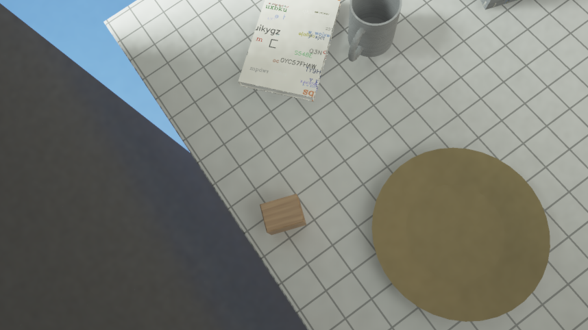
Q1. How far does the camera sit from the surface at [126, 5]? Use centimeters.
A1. Maybe 156.2cm.

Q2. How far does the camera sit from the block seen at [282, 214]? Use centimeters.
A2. Maybe 55.0cm.

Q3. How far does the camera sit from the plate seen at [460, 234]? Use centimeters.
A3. Maybe 56.0cm.

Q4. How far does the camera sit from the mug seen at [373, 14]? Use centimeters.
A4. Maybe 65.0cm.

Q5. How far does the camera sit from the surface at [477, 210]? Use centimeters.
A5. Maybe 56.6cm.

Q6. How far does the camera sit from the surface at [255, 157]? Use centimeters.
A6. Maybe 62.3cm.

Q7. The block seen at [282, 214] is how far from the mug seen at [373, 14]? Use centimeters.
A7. Around 36.2cm.

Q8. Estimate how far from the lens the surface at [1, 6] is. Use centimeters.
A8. It's 58.9cm away.

